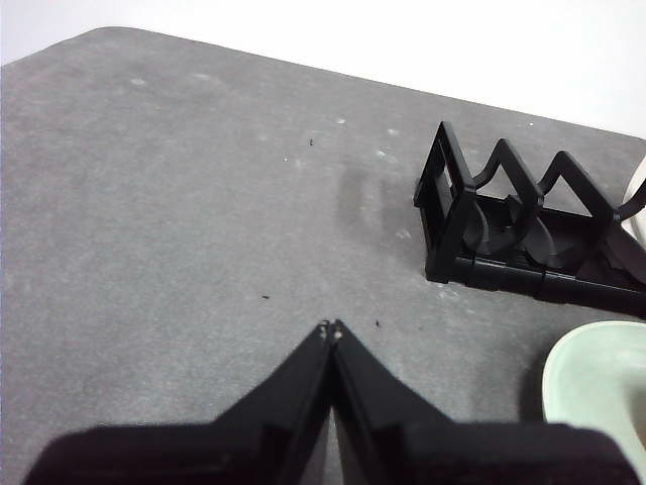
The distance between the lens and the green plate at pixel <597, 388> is 0.272 m.
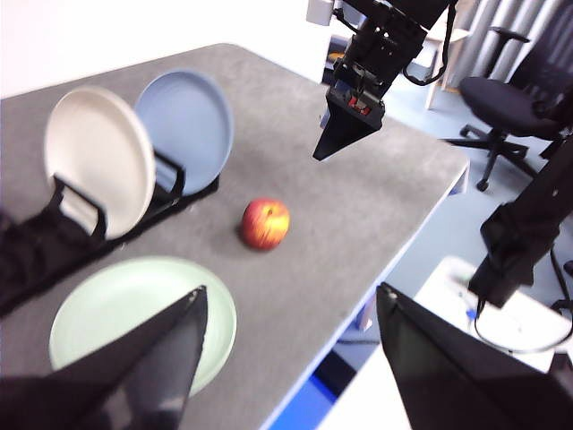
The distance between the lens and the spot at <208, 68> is 1.045 m.
